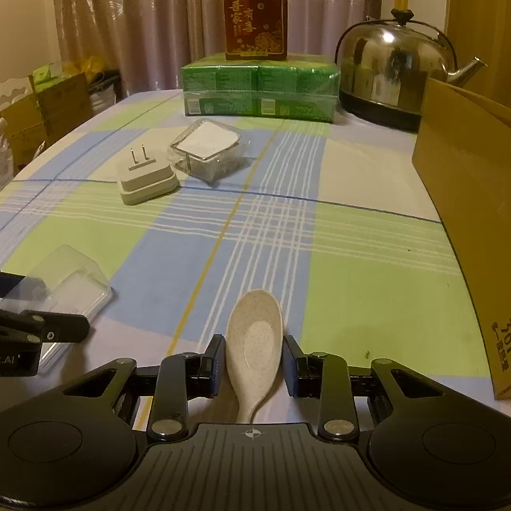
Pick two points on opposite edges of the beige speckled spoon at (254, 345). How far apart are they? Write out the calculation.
Actual span ≈ 6.6 cm
Endpoints: (254, 289), (254, 417)
Span in pixels = 417 − 289 = 128 px
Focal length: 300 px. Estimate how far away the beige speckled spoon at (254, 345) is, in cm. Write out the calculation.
Depth = focal length × actual span / span in pixels = 300 × 6.6 / 128 = 15.5 cm
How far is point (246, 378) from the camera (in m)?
0.136
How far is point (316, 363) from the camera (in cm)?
10.0
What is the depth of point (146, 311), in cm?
18.9
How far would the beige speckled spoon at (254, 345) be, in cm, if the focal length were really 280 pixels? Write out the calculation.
Depth = focal length × actual span / span in pixels = 280 × 6.6 / 128 = 14.4 cm
